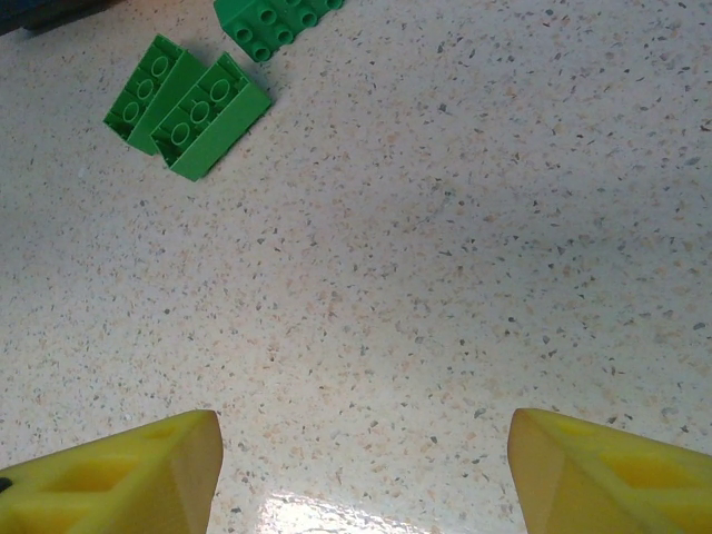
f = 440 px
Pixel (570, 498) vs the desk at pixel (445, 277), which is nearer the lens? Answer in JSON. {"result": "pixel (570, 498)"}
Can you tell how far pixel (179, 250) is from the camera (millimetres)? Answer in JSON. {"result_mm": 249}
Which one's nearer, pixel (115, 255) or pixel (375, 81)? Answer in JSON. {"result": "pixel (375, 81)"}
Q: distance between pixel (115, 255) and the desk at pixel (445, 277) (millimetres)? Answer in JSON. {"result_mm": 208}
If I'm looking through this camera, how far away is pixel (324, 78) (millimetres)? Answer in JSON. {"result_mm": 230}
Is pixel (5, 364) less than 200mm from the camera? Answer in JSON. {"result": false}
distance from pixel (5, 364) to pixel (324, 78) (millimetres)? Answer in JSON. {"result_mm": 287}
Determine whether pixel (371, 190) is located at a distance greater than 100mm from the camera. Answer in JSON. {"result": true}
